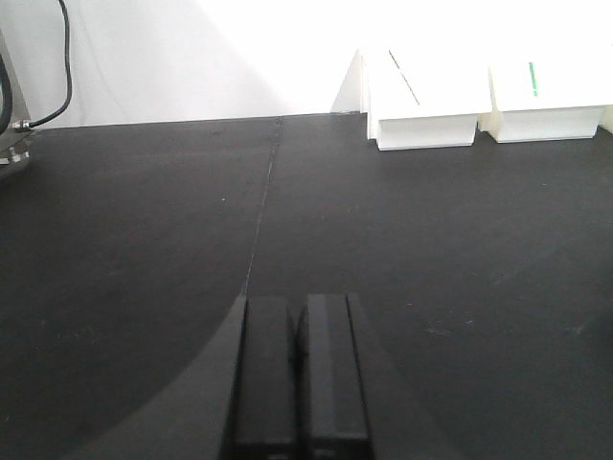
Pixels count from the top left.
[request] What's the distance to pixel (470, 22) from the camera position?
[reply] 31.5 inches.
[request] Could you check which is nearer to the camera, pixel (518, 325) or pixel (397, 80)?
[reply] Pixel (518, 325).
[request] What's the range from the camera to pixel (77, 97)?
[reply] 33.4 inches.
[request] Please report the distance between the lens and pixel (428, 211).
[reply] 19.7 inches.
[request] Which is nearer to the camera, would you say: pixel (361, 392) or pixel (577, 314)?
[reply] Pixel (361, 392).
